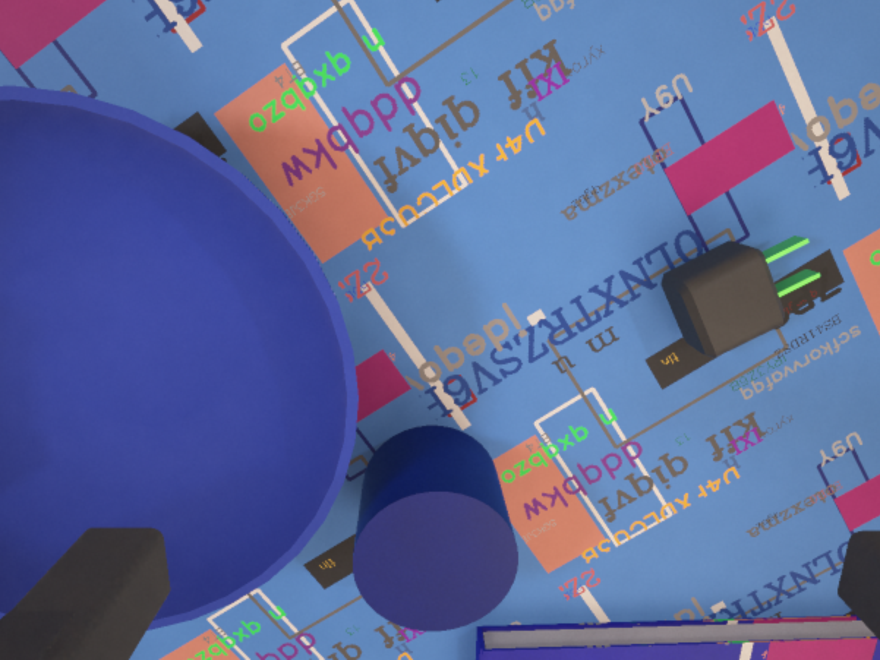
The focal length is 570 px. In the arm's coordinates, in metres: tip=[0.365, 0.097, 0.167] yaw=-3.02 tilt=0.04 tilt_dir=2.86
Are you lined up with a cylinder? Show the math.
Cylinder: pixel (434, 531)
Where the gripper would land: (444, 302)
Error right in the picture ≈ -0.005 m
Error up in the picture ≈ -0.060 m
Picture right, in the arm's axes = (cos(yaw), sin(yaw)) = (cos(-3.02), sin(-3.02)) = (-0.993, -0.121)
Picture up, in the arm's axes = (-sin(yaw), cos(yaw)) = (0.121, -0.993)
Move = error right × picture right + error up × picture up = -0.005 × (-0.993, -0.121) + (-0.060) × (0.121, -0.993) = (-0.002, 0.060) m
New position = tip + move = (0.365, 0.097) + (-0.002, 0.060) = (0.363, 0.157) m
Distance to move = √((-0.002)² + 0.060²) = 0.060 m
Lined up (within 0.02 m)? 0.060 ≥ 0.02, so no
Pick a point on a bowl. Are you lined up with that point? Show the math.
Bowl: pixel (141, 354)
Where the gripper would land: (444, 302)
Error right in the picture ≈ -0.102 m
Error up in the picture ≈ -0.017 m
Picture right, in the arm's axes = (cos(yaw), sin(yaw)) = (cos(-3.02), sin(-3.02)) = (-0.993, -0.121)
Picture up, in the arm's axes = (-sin(yaw), cos(yaw)) = (0.121, -0.993)
Move = error right × picture right + error up × picture up = -0.102 × (-0.993, -0.121) + (-0.017) × (0.121, -0.993) = (0.099, 0.029) m
New position = tip + move = (0.365, 0.097) + (0.099, 0.029) = (0.464, 0.126) m
Distance to move = √(0.099² + 0.029²) = 0.103 m
Lined up (within 0.02 m)? 0.103 ≥ 0.02, so no
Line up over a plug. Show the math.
Plug: pixel (729, 294)
Where the gripper would land: (444, 302)
Error right in the picture ≈ 0.088 m
Error up in the picture ≈ 0.007 m
Picture right, in the arm's axes = (cos(yaw), sin(yaw)) = (cos(-3.02), sin(-3.02)) = (-0.993, -0.121)
Picture up, in the arm's axes = (-sin(yaw), cos(yaw)) = (0.121, -0.993)
Move = error right × picture right + error up × picture up = 0.088 × (-0.993, -0.121) + 0.007 × (0.121, -0.993) = (-0.087, -0.018) m
New position = tip + move = (0.365, 0.097) + (-0.087, -0.018) = (0.278, 0.079) m
Distance to move = √((-0.087)² + (-0.018)²) = 0.089 m
Lined up to begin with (within 0.02 m)? 0.089 ≥ 0.02, so no
